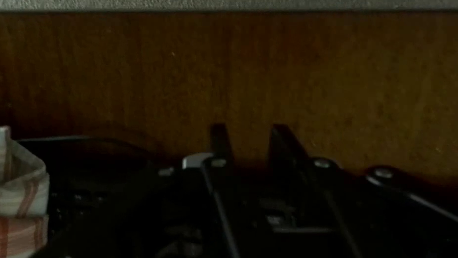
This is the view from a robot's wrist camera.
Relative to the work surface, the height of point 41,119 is 0.0 cm.
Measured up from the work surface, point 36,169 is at 3.7 cm.
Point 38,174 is 4.1 cm above the work surface.
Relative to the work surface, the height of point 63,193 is 2.6 cm.
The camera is 23.5 cm above the work surface.
